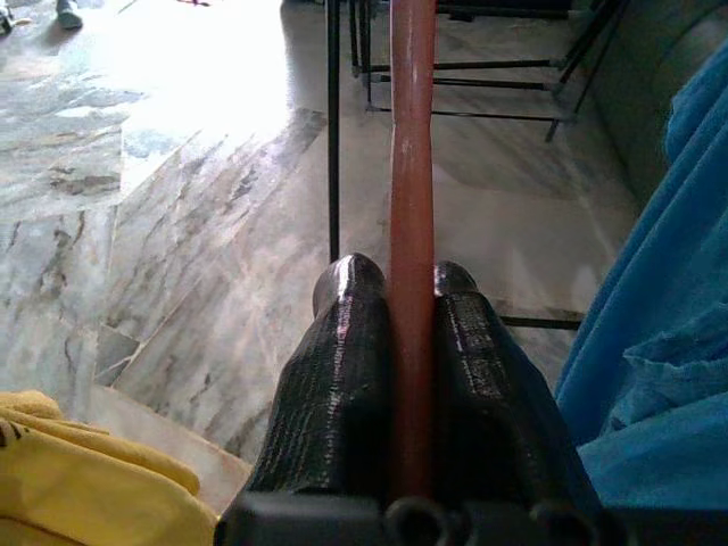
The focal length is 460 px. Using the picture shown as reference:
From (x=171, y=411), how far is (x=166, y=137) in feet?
2.40

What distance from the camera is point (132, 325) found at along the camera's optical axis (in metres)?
0.87

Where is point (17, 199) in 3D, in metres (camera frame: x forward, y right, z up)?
(1.064, -0.805, 0.154)

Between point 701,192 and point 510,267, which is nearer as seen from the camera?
point 701,192

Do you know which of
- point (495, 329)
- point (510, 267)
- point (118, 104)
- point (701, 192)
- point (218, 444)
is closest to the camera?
point (495, 329)

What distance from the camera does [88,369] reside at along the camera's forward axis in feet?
2.69

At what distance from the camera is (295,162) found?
1.13 metres

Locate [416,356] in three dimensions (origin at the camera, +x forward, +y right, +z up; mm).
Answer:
(70, 8, -14)

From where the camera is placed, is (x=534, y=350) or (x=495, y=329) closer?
(x=495, y=329)

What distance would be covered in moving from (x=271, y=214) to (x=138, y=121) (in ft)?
1.70

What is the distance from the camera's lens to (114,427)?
76.1 cm

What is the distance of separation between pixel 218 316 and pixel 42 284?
1.239 ft

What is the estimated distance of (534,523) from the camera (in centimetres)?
5.9

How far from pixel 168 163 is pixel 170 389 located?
58.8 cm

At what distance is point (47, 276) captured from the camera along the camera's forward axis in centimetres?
93.6

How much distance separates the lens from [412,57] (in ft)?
0.29

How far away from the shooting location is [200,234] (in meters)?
1.00

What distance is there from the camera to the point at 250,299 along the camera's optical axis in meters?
0.90

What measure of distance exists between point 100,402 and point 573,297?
0.88 meters

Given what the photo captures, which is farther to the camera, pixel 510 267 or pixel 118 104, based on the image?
pixel 118 104

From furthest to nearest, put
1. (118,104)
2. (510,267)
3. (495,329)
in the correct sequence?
(118,104), (510,267), (495,329)

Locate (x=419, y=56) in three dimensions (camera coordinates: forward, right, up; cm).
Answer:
(8.7, 1.0, 4.0)

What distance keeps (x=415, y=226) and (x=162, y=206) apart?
1.08 metres
